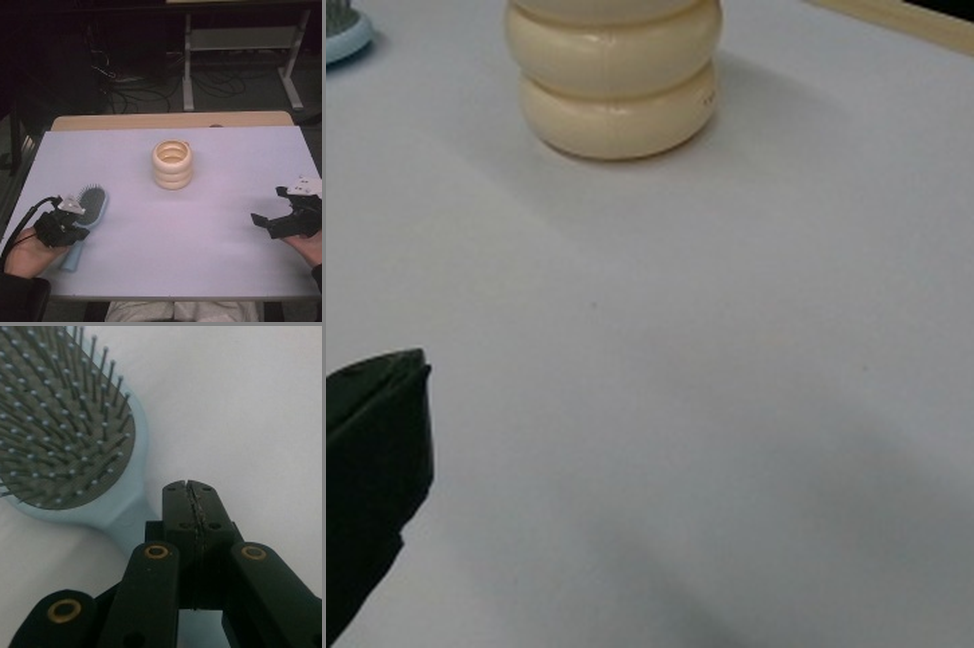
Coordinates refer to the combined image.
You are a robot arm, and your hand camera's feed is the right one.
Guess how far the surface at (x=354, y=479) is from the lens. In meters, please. 0.066 m
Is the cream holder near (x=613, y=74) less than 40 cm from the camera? Yes
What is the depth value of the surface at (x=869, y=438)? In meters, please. 0.189 m
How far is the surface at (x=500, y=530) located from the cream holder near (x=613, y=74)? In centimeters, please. 18.7 cm
